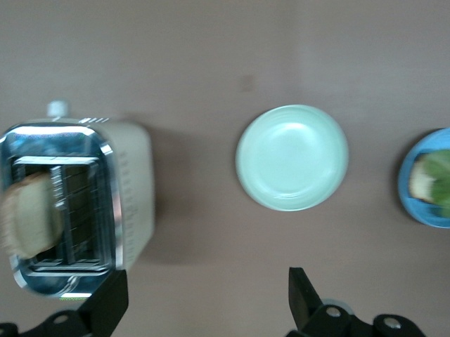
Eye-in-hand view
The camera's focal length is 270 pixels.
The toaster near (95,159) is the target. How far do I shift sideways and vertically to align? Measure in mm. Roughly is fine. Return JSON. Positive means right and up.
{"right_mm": -157, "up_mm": 61}
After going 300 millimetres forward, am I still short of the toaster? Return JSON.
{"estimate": false}
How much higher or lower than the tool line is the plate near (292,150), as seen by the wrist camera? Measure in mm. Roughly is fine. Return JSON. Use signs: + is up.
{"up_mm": 70}
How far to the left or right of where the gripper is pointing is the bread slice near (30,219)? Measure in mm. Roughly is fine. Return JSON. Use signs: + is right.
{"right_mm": -235}
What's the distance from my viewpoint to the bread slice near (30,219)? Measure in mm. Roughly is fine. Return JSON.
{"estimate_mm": 336}
